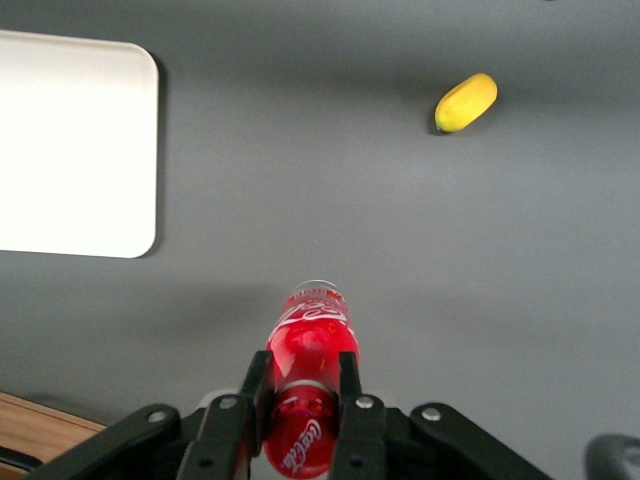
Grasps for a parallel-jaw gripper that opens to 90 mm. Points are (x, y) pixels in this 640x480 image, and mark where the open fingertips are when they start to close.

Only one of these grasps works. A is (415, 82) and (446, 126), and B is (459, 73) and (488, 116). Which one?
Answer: B

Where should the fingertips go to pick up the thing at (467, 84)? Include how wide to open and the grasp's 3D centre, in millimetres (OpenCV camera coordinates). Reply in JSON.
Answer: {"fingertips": [[445, 85], [476, 125]], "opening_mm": 65, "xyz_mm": [174, -172, 489]}

